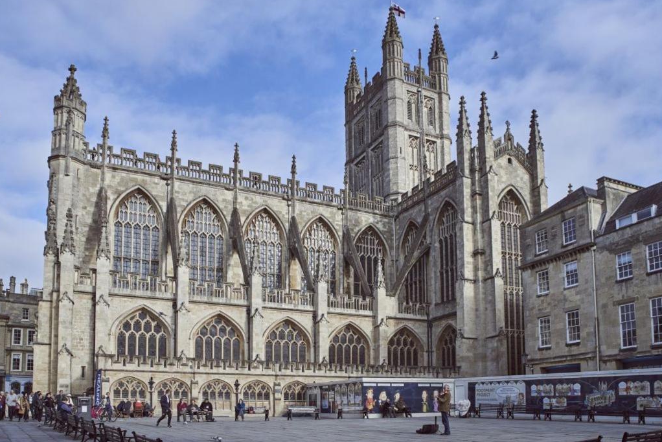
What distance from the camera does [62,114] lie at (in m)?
41.5

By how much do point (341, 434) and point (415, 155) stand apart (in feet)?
126

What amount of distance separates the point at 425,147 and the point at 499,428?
36.4 meters

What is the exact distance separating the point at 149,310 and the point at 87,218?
693cm

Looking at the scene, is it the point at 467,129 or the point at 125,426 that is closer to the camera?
the point at 125,426

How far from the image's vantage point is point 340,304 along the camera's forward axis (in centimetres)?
4350

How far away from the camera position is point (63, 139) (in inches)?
1605

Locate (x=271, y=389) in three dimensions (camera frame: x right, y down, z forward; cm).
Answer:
(-309, 868, 3815)

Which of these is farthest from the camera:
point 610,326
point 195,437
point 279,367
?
point 279,367

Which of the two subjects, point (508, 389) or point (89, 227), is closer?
point (508, 389)

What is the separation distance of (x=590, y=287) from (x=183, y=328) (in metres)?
20.0

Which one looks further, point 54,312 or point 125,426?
point 54,312

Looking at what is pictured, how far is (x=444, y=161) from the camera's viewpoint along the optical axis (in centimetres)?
5814

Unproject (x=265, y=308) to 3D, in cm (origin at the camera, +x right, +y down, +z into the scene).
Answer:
(-361, 483, 4102)

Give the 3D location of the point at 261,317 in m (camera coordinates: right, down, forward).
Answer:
(-3.80, 5.28, 40.33)

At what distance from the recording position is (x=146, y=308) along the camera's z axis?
3790 centimetres

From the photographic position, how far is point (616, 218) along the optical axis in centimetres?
3150

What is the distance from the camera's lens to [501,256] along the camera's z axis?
4166cm

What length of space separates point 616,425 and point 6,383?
2269 inches

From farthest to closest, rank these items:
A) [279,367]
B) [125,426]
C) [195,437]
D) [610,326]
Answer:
[279,367] → [610,326] → [125,426] → [195,437]

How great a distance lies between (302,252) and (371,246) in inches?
260

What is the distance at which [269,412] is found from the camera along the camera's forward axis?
3617 centimetres

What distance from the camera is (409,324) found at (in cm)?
4500
